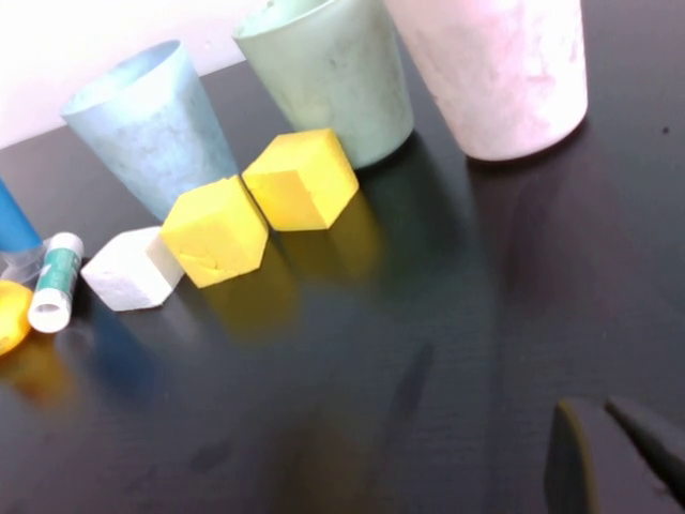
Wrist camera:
Let me know the depth of the spot at (571, 193). I need it in mm. Answer in a sentence.
The spot at (571, 193) sits about 246 mm away.
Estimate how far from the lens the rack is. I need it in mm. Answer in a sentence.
I can't tell, because I don't see any rack.
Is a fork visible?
Nope.
Depth estimate for the spot at (519, 112), please. I need it in mm. Tell me briefly.
261 mm or so.
